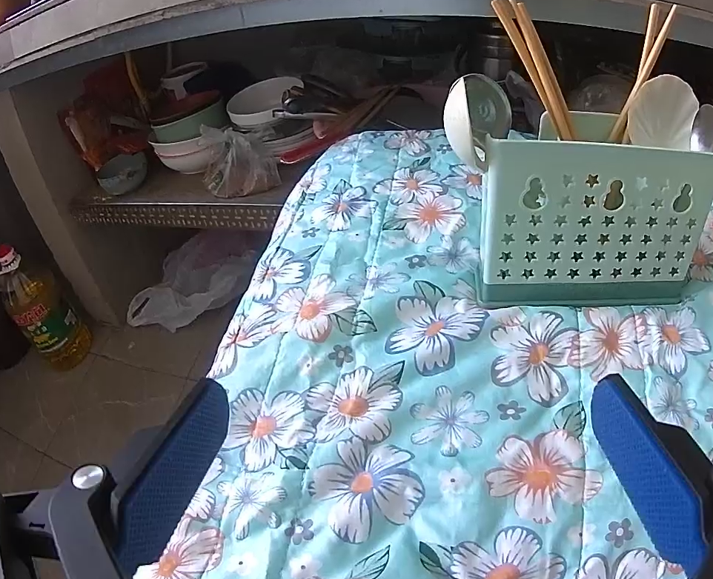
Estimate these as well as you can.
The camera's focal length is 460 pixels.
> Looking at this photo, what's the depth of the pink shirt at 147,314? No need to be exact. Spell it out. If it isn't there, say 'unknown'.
unknown
> Can you tell how far the white ladle at 661,109 is from the camera? No need to be exact. Spell it out. If it isn't there, say 'unknown'.
Twenty-seven centimetres.
> Give me the range from the camera to the caddy at 602,220. No need to be exact. Spell it out. If it isn't there, say 'unknown'.
Twenty-nine centimetres.
> From this vantage point, how far off is the spot at 291,438? No need to be exact. Spell it out.
Thirty centimetres.
> Where in the image can you see a floral cloth? If it isn't there, say 'unknown'.
409,453
> Distance of the spot at 427,507 from the lens? No need to be exact. Spell it out.
Twenty-five centimetres.
